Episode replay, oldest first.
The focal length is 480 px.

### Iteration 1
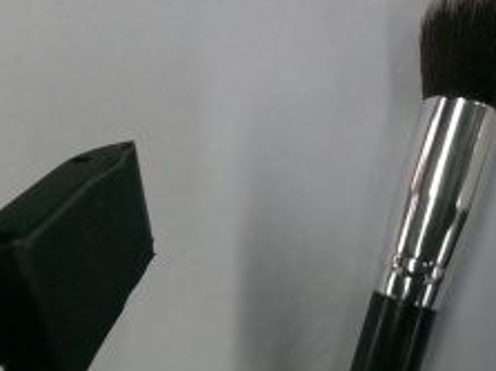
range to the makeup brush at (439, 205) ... 118 mm
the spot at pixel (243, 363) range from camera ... 133 mm
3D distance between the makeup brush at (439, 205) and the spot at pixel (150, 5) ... 107 mm
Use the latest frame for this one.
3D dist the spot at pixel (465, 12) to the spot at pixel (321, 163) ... 55 mm
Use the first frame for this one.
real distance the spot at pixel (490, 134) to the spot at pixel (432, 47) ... 29 mm

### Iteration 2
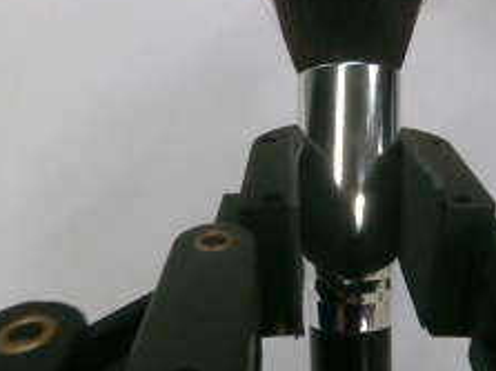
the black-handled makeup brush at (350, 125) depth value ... 95 mm

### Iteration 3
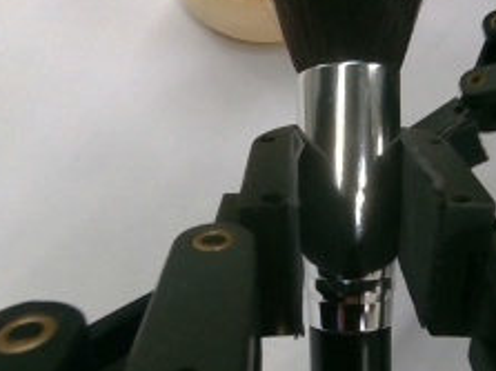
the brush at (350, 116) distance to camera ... 95 mm
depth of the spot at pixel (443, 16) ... 298 mm
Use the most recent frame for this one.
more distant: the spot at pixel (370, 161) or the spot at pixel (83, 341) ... the spot at pixel (370, 161)
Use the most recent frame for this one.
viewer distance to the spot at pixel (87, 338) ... 67 mm
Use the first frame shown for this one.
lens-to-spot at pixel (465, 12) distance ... 122 mm
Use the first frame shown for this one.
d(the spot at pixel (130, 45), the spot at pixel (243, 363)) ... 101 mm
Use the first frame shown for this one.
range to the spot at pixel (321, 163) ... 137 mm
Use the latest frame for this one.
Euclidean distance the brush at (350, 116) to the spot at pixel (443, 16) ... 246 mm
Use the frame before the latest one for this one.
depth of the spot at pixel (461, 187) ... 81 mm
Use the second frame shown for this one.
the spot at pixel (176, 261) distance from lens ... 75 mm
